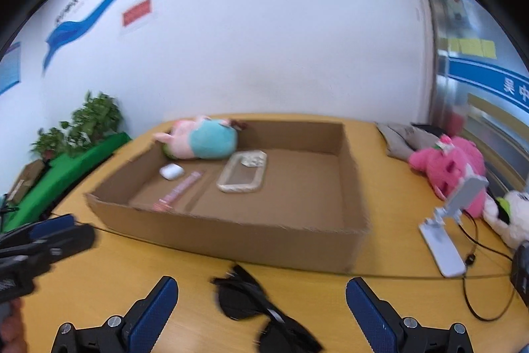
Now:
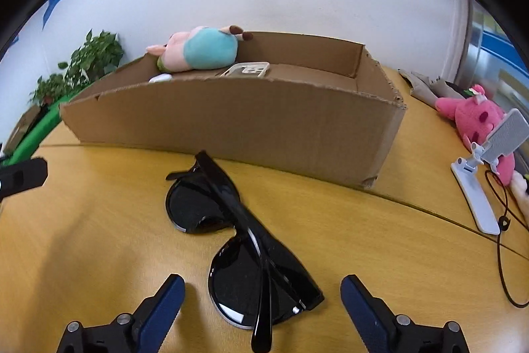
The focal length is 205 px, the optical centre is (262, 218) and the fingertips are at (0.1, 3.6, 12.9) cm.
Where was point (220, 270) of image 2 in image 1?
[263, 341]
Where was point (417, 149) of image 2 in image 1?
[390, 220]
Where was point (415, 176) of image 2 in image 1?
[387, 249]
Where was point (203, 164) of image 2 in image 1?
[238, 272]
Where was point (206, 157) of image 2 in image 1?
[240, 268]
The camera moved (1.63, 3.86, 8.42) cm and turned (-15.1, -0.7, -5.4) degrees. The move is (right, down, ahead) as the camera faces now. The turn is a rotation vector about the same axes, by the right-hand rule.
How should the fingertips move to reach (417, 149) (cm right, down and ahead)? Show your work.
Match in image 1: (390, 220)
Lens distortion: too large to triangulate
Estimated depth ≈ 19.8 cm
Right of the camera ≈ 20.1 cm
Down from the camera ≈ -9.1 cm
From the fingertips = (right, down, depth) - fingertips = (20.1, -9.1, 19.8) - (0.1, 3.6, 12.9) = (20.0, -12.7, 6.9) cm
Is that point where the fingertips would close? no
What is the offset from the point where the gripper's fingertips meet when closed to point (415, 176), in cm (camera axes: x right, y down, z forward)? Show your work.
Match in image 1: (387, 249)
Lens distortion: too large to triangulate
Estimated depth ≈ 16.8 cm
Right of the camera ≈ 16.1 cm
Down from the camera ≈ -4.4 cm
From the fingertips = (right, down, depth) - fingertips = (16.1, -4.4, 16.8) - (0.1, 3.6, 12.9) = (16.0, -8.0, 3.9) cm
Is that point where the fingertips would close? no
